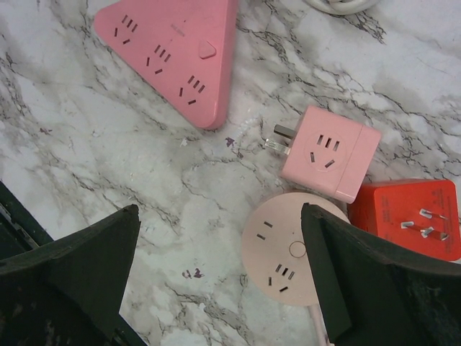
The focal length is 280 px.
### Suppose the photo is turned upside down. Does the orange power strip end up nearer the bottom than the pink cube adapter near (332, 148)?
no

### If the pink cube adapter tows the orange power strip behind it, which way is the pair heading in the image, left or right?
left

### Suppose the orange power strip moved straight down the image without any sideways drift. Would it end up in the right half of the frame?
yes

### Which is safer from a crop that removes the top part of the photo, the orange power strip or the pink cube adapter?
the orange power strip

